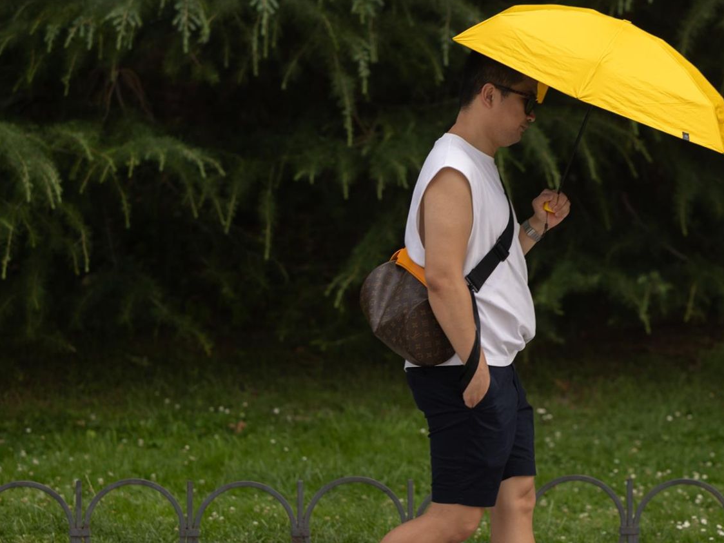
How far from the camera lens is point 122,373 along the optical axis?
13750 millimetres

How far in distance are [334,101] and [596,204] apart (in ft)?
5.94

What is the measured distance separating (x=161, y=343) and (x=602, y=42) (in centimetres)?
866

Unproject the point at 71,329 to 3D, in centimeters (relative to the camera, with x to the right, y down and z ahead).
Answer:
(-172, 34, 1390)

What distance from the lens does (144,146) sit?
1111 cm

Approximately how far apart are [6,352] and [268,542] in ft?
17.8

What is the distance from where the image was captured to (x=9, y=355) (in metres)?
14.0

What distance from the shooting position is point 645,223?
14.1 m

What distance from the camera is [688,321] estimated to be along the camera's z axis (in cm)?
1575

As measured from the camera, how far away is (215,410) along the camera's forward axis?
12738 mm

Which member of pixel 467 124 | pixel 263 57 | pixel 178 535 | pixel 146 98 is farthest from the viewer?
pixel 146 98

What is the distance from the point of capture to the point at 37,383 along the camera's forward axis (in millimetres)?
13343

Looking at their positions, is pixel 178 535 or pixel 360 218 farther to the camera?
pixel 360 218

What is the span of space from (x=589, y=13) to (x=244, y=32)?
5388 millimetres

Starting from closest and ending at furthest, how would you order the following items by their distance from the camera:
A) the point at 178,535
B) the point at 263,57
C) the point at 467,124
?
the point at 467,124
the point at 178,535
the point at 263,57

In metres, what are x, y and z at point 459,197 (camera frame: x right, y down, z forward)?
(0.25, -0.19, 5.99)

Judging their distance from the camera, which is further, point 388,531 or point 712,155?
point 712,155

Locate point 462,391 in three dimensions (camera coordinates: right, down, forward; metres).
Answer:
(0.26, 0.31, 6.15)

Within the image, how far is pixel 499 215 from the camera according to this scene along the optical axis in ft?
20.8

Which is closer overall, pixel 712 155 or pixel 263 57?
pixel 263 57

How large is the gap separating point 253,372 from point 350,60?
99.3 inches

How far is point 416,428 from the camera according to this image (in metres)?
12.2

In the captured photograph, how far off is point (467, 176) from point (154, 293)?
691 centimetres
